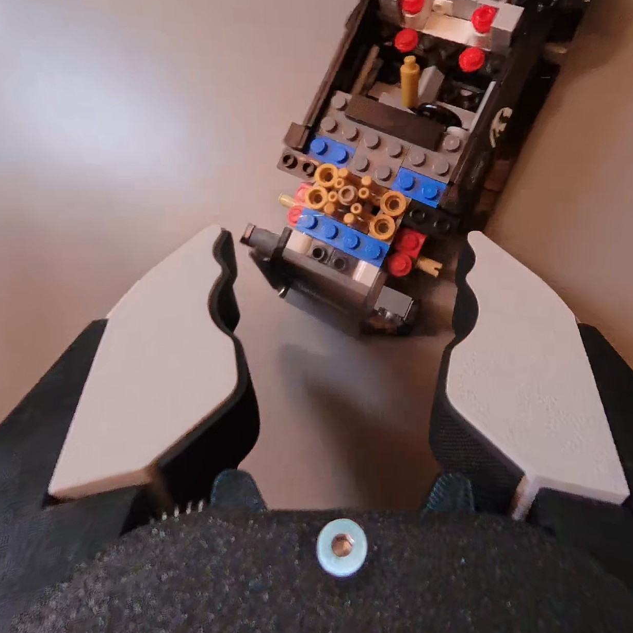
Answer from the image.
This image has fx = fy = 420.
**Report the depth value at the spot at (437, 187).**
0.12 meters.

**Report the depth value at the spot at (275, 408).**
0.17 meters.

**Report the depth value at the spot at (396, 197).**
0.13 meters.

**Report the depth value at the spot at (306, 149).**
0.13 meters.

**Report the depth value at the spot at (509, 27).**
0.11 meters.

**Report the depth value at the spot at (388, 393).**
0.15 meters.

